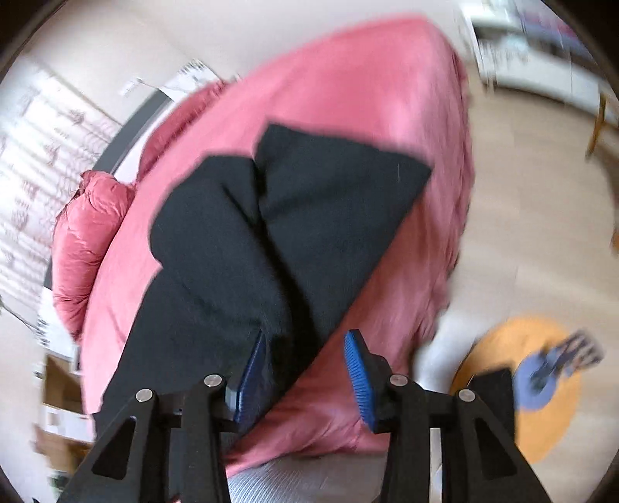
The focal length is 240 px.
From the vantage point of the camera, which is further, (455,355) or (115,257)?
(115,257)

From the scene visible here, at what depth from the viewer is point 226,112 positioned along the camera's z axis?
49.3 centimetres

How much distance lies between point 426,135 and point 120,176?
1.770m

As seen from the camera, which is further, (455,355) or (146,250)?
(455,355)

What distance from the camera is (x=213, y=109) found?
25.67 inches

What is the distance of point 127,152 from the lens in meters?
1.175

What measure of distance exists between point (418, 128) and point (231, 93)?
29.55 inches

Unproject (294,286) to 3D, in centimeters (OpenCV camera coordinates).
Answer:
(-0.6, 1.0, 14.6)

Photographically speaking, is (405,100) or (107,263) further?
(107,263)

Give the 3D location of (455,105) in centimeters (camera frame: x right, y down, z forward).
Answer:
(32.0, -35.0, 34.4)

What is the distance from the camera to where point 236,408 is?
0.066m

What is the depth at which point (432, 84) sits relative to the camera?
253mm

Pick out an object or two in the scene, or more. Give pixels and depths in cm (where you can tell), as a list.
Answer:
- pink bedspread (348, 89): 26.8 cm
- soft black pants (247, 240)

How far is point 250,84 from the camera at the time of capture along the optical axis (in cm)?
53.7

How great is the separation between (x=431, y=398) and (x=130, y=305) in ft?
1.287

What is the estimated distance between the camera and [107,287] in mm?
505

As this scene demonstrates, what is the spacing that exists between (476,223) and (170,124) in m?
1.300

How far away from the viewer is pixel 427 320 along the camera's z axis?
397mm
